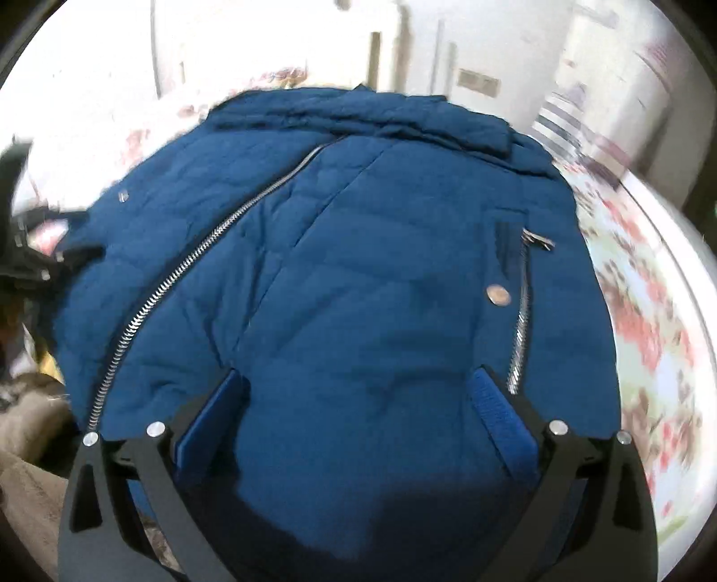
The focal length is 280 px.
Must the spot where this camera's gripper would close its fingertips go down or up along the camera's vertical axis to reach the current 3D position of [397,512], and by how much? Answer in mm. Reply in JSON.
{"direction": "down", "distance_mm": 37}

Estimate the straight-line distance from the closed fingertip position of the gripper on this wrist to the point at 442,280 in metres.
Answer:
0.06

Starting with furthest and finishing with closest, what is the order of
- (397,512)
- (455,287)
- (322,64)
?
(322,64) > (455,287) > (397,512)

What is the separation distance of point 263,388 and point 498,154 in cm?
28.9

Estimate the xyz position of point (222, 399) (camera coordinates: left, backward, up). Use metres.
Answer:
(0.048, -0.084, -0.037)

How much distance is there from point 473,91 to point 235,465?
4.400ft

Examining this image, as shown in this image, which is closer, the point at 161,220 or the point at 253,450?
the point at 253,450

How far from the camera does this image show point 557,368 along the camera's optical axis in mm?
109

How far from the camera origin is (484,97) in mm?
874

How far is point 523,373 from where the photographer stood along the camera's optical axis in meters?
0.11

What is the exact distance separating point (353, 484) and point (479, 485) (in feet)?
0.15

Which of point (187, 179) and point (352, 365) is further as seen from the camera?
point (187, 179)

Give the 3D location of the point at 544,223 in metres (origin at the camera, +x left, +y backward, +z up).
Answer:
(-0.150, -0.181, 0.057)

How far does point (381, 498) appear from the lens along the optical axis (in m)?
0.07

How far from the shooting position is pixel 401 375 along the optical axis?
102mm

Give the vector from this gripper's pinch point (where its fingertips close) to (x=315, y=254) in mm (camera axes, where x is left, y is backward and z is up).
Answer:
(22, -7, 56)

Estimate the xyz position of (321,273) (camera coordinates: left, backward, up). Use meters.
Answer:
(0.017, -0.129, 0.010)

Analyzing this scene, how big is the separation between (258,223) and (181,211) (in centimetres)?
7.0

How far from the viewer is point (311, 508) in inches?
2.78

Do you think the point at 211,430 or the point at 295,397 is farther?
the point at 295,397

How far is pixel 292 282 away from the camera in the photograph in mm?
125

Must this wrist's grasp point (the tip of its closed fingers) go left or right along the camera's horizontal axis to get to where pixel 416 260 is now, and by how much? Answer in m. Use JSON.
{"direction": "right", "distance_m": 0.029}

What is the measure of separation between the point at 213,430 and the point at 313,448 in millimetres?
35

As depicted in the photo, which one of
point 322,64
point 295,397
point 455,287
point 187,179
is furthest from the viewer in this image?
point 322,64

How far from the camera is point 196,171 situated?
20.3 centimetres

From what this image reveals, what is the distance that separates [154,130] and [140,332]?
47.6 cm

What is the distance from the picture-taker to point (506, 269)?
0.15m
